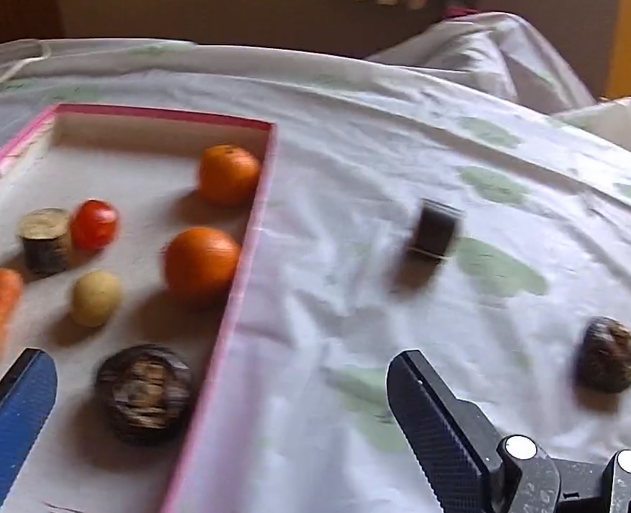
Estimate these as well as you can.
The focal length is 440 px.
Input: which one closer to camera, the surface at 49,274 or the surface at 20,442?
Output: The surface at 20,442
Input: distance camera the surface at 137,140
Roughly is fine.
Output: Roughly 316 millimeters
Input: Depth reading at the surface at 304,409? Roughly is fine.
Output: Roughly 188 millimeters
